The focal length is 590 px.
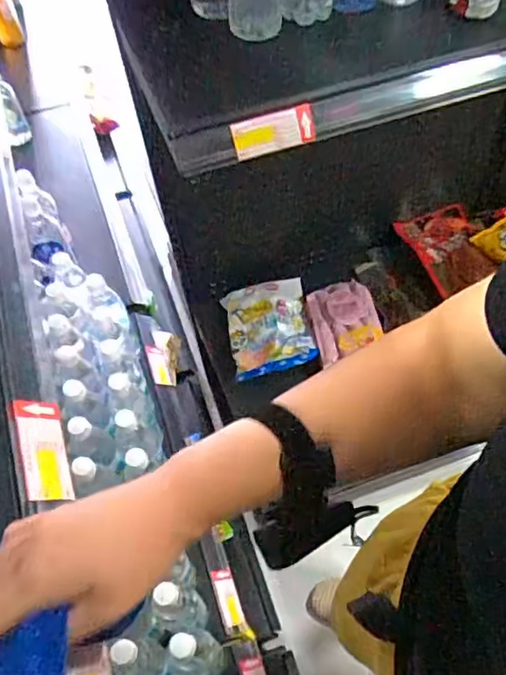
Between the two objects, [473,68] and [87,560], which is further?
[473,68]

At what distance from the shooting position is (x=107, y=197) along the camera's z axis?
5.717ft

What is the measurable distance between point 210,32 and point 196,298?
56.9cm

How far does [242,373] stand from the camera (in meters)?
1.123

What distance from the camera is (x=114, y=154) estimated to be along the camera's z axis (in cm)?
193.4

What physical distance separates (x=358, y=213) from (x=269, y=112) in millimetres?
542

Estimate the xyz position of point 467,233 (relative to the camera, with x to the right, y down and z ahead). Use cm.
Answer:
(45.6, -21.0, 123.7)

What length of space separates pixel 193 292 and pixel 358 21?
621 millimetres

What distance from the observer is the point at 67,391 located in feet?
2.960

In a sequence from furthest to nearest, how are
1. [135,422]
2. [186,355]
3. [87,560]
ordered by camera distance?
[186,355], [135,422], [87,560]

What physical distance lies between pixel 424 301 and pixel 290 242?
0.972 feet

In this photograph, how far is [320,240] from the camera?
1.229 meters

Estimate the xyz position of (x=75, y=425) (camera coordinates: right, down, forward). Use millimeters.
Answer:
(-255, 135, 868)

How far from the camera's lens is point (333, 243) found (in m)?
1.238

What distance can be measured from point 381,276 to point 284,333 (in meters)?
0.242

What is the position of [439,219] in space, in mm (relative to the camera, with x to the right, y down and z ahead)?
(401, -241, 1255)

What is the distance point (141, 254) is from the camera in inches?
69.26

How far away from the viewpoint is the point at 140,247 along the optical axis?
178.1 centimetres

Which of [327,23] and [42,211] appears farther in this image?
[42,211]

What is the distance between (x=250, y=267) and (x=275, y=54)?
0.497 meters

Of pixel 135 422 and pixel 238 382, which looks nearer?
pixel 135 422

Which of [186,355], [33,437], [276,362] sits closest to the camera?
[33,437]

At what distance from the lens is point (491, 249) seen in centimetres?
120.4
